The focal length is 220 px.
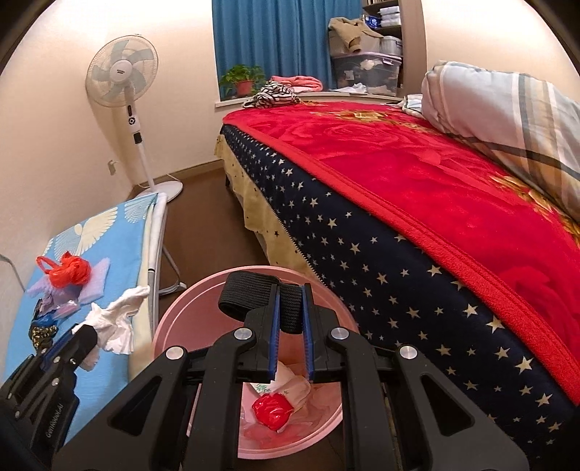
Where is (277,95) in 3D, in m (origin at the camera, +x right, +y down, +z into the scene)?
(-0.051, -0.615, 0.816)

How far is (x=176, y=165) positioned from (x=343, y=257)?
157.5cm

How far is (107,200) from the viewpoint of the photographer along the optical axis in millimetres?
919

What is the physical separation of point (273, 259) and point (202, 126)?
4.428 feet

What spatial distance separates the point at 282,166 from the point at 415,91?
2478mm

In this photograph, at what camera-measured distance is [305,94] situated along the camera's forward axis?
56.57 inches

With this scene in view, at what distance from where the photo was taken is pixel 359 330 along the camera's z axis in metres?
0.230

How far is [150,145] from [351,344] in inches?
66.18

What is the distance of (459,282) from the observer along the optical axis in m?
0.117

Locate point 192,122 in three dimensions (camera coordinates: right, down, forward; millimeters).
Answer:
(-679, -808, 1296)

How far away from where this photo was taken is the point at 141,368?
7.15 inches

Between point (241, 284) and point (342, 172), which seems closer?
point (241, 284)

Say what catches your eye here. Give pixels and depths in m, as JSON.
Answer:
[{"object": "black woven strap", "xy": [254, 290], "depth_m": 0.120}, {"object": "white wrapper", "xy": [293, 384], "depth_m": 0.402}, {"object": "red wad", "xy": [271, 412], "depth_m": 0.335}, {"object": "pink basin", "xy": [181, 311], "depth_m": 0.268}, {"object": "bed", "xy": [417, 202], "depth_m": 0.177}]

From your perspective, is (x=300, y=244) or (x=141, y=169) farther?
(x=141, y=169)

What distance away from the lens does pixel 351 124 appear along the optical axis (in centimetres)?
43.0

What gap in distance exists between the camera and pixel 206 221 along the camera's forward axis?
1076 millimetres

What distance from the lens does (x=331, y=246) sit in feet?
0.802

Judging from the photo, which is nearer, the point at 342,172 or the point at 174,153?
the point at 342,172
